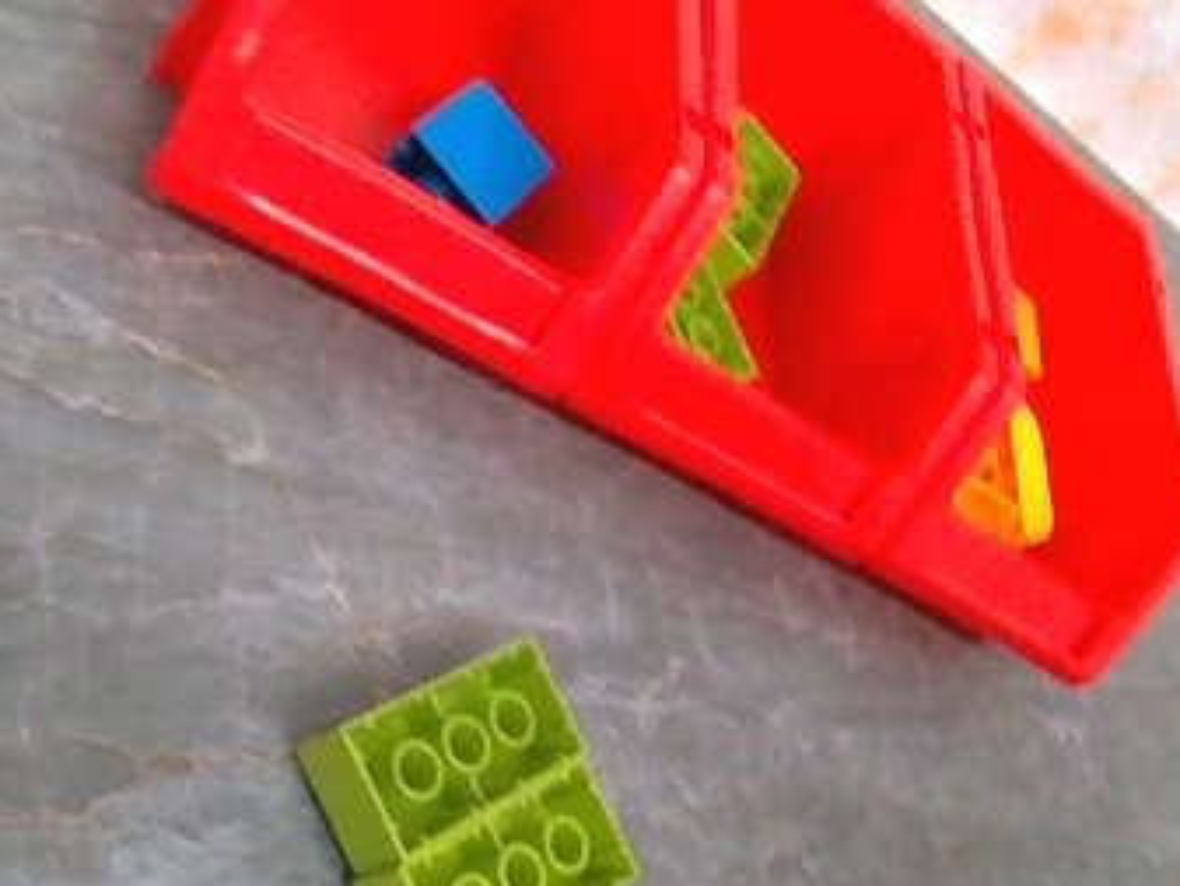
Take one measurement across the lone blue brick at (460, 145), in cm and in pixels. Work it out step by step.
Actual size ~ 3.4 cm
Opposite edges: (427, 112), (521, 206)
Apparent size = sqrt((521 - 427)**2 + (206 - 112)**2) = 133 px
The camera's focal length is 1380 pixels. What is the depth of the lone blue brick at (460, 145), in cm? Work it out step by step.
Distance from the camera = focal length * actual size / apparent size = 1380 * 3.4 / 133 = 35.3 cm
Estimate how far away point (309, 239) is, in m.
0.323
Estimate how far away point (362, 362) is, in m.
0.361
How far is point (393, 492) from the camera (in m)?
0.353
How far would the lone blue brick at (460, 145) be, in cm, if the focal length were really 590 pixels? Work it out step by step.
Distance from the camera = focal length * actual size / apparent size = 590 * 3.4 / 133 = 15.1 cm
